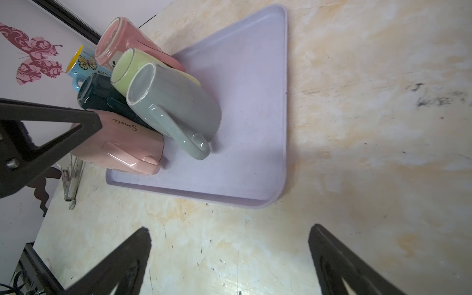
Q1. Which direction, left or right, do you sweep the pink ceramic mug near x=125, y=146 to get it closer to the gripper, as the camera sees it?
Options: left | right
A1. right

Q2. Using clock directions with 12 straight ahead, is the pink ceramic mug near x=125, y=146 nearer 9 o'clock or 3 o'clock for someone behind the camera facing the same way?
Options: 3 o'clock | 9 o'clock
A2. 9 o'clock

